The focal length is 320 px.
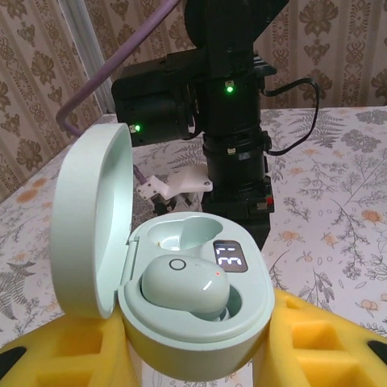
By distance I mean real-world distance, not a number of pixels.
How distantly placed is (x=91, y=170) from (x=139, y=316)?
3.4cm

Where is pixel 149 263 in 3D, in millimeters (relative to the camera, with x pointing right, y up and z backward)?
(-11, -18, -79)

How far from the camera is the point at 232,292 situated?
78mm

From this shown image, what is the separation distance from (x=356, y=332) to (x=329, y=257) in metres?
0.31

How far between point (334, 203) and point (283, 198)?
6.6 centimetres

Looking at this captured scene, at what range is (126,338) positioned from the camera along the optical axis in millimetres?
71

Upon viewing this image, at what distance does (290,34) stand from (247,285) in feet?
2.19

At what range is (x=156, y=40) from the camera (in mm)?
730

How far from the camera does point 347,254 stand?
353 mm

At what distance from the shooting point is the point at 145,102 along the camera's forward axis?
0.27 meters

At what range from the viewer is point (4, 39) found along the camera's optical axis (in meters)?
0.60

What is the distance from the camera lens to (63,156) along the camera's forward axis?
67.9 centimetres

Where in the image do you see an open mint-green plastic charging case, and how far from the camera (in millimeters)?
(188, 352), 64 millimeters

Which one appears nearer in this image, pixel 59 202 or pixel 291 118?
pixel 59 202

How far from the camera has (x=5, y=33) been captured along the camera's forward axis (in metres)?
0.60

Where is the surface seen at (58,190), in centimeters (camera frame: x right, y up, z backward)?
(-2.7, 0.1, -6.3)

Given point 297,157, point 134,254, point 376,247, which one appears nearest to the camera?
point 134,254

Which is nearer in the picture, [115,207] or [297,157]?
[115,207]
